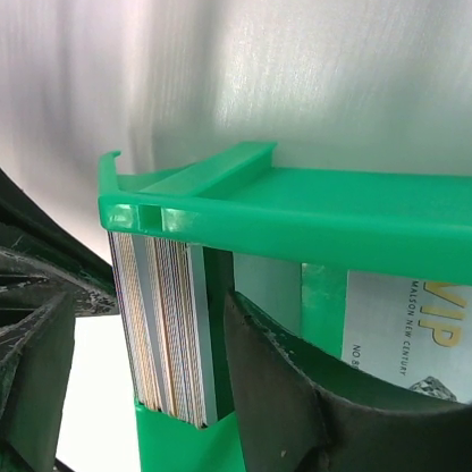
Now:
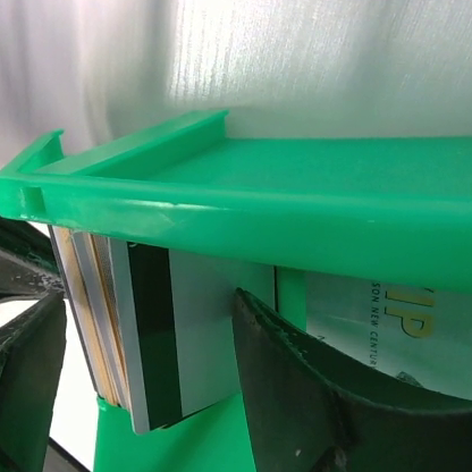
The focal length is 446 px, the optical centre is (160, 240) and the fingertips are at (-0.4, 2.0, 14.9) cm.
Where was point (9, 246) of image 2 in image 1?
[63, 264]
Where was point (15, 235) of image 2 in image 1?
[68, 254]
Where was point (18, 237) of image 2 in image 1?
[71, 256]
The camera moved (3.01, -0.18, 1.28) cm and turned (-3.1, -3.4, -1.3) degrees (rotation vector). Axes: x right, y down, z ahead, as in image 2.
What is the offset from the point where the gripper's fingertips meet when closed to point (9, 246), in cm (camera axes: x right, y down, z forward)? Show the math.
In image 1: (63, 264)
Lens distortion: small
Corrected for the turn = (63, 264) rotated by (3.1, 3.4, 1.3) degrees = (90, 238)
Shift in x = 90 − 9 = 81 px
Pixels from centre = 90 − 160 = -70 px
Depth = (focal length × move right − pixels from centre × move ahead) / shift = (446 × 3.01 − (-70) × 1.28) / 81 = (1342.46 − (-89.6)) / 81 = 1432.06 / 81 = 17.7 cm
Right of the camera = (x − centre x) × depth / focal length = (9 − 160) × 17.7 / 446 = -6.0 cm
Down from the camera = (y − centre y) × depth / focal length = (246 − 240) × 17.7 / 446 = 0.2 cm
Offset = (right, down, depth) − fingertips = (-6.0, 0.2, 17.7) − (-0.4, 2.0, 14.9) = (-5.6, -1.8, 2.8) cm
Would closing now pinch that exact spot? no
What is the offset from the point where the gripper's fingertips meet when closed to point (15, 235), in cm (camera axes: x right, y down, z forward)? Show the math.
In image 1: (68, 254)
Lens distortion: small
Corrected for the turn = (68, 254) rotated by (3.1, 3.4, 1.3) degrees = (95, 228)
Shift in x = 95 − 15 = 80 px
Pixels from centre = 95 − 160 = -65 px
Depth = (focal length × move right − pixels from centre × move ahead) / shift = (446 × 3.01 − (-65) × 1.28) / 80 = (1342.46 − (-83.2)) / 80 = 1425.66 / 80 = 17.8 cm
Right of the camera = (x − centre x) × depth / focal length = (15 − 160) × 17.8 / 446 = -5.8 cm
Down from the camera = (y − centre y) × depth / focal length = (235 − 240) × 17.8 / 446 = -0.2 cm
Offset = (right, down, depth) − fingertips = (-5.8, -0.2, 17.8) − (-0.4, 2.0, 14.9) = (-5.4, -2.2, 2.9) cm
Would closing now pinch that exact spot? no
